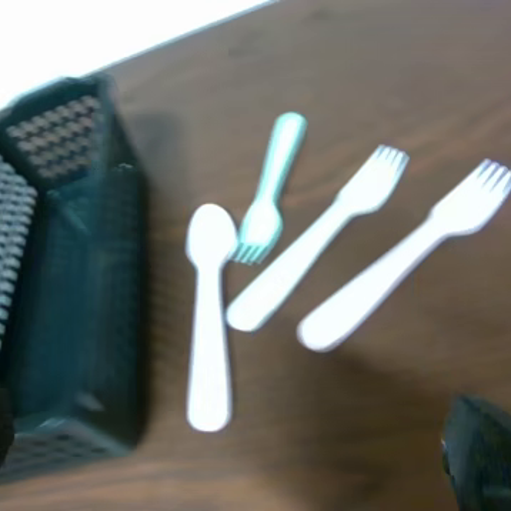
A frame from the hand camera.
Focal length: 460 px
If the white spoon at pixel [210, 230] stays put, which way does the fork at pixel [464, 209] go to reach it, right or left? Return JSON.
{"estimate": "left"}
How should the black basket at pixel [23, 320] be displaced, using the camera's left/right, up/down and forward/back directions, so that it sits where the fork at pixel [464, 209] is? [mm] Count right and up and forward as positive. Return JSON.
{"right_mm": 301, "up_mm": 78, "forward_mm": -68}
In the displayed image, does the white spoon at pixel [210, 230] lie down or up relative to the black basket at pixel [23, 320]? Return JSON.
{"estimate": "up"}
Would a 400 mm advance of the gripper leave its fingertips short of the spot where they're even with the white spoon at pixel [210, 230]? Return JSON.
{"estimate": false}
